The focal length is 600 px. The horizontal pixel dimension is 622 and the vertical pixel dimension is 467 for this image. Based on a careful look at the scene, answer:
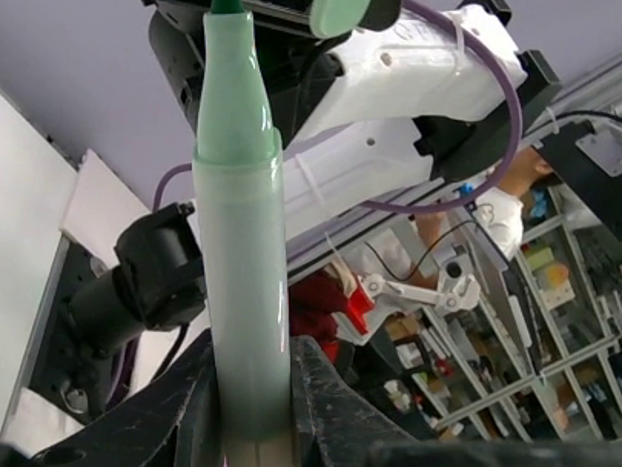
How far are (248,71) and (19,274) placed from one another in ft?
1.54

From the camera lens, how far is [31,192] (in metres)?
0.58

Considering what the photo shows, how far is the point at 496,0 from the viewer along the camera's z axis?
42.7cm

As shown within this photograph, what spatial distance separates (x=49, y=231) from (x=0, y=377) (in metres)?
0.19

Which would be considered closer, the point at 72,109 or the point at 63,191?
the point at 63,191

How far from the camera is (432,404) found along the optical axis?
461.8cm

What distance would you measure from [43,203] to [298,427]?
570mm

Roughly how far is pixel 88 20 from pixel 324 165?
1.220 feet

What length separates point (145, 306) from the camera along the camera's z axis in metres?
0.47

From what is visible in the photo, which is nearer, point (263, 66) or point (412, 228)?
point (263, 66)

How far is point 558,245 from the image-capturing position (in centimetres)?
434.5

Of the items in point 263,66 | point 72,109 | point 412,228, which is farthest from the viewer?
point 412,228

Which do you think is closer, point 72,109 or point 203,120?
point 203,120

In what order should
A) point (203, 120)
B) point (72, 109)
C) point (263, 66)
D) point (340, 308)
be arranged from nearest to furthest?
1. point (203, 120)
2. point (263, 66)
3. point (72, 109)
4. point (340, 308)

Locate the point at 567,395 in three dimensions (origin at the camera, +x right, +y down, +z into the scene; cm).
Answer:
(205.7, 130.4, 482.0)

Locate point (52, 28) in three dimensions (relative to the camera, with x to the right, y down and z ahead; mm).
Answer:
(-285, -225, 662)

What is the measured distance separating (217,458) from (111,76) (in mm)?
690

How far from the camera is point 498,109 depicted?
16.93 inches

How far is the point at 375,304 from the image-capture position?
5.255 ft

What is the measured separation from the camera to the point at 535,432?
492.1 cm

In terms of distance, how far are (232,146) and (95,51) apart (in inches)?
26.17

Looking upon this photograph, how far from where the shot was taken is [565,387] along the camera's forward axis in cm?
479.4

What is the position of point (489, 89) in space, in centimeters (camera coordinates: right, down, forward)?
(11.7, -9.4, 40.8)
